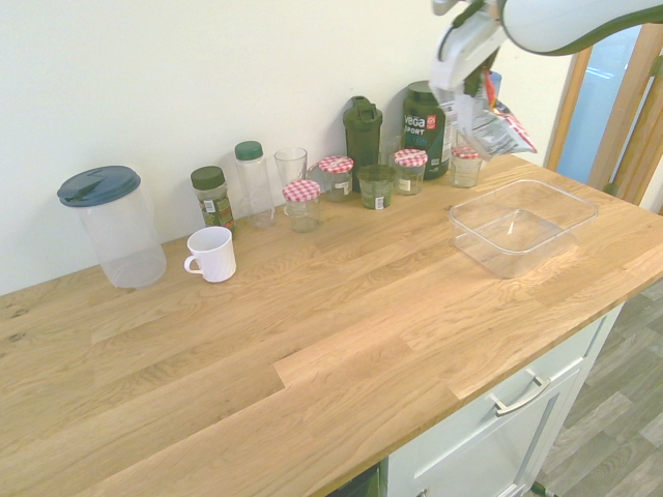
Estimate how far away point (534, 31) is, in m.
0.347
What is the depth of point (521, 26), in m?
0.351
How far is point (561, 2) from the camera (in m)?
0.319
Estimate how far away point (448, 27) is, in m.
0.479
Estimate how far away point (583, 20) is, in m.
0.322
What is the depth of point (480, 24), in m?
0.474
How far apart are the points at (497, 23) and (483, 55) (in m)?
0.044
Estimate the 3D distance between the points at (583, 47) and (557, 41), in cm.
2.3
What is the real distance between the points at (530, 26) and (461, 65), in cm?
16.1
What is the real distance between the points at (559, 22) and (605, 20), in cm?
3.1
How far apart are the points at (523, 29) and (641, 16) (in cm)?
8.3
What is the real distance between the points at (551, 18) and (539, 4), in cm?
1.5
